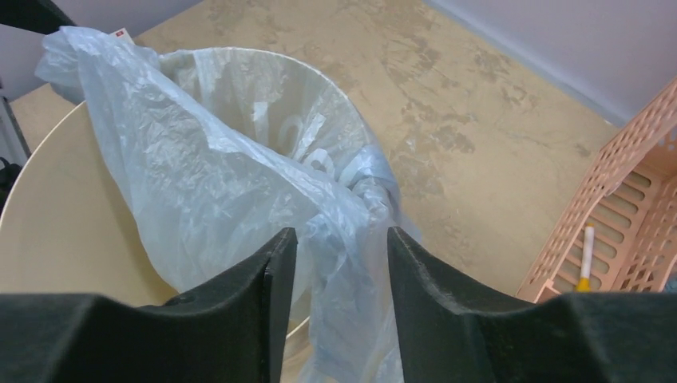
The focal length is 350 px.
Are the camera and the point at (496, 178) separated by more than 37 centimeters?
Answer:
yes
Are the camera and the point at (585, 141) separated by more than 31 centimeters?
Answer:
yes
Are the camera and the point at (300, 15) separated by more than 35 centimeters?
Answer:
yes
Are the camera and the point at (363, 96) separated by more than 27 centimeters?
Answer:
yes
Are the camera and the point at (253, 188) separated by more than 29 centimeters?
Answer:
no
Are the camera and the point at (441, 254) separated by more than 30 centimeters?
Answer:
yes
